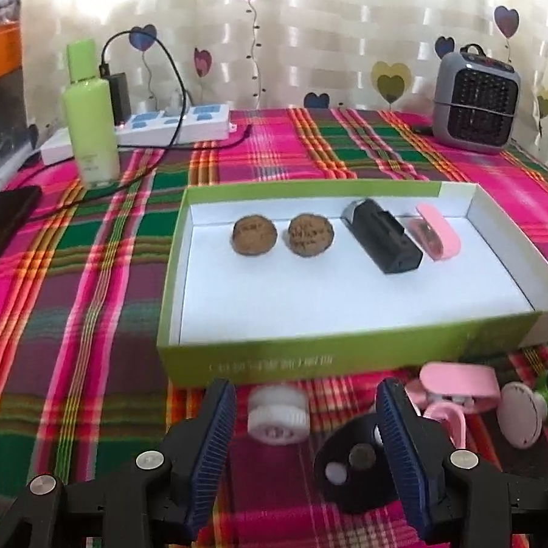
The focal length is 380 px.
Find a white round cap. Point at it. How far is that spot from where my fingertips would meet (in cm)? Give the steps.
Where the fingertips would meet: pixel (304, 389), depth ≈ 13.1 cm
White round cap: pixel (277, 414), depth ≈ 14.8 cm
Ahead = object depth - fingertip depth = 14.8 - 13.1 = 1.7 cm
Right of the fingertips ≈ -1.1 cm
Down from the fingertips ≈ 1.6 cm
Distance = sqrt(ahead^2 + right^2 + down^2) = sqrt(1.7^2 + (-1.1)^2 + 1.6^2) = 2.6 cm
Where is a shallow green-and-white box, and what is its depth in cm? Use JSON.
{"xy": [342, 350], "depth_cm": 17.3}
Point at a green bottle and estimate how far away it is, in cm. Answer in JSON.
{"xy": [90, 122], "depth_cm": 28.3}
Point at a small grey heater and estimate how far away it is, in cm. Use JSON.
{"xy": [476, 101], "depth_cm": 39.3}
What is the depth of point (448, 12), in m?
0.46
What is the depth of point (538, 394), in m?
0.15
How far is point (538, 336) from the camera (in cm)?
20.1
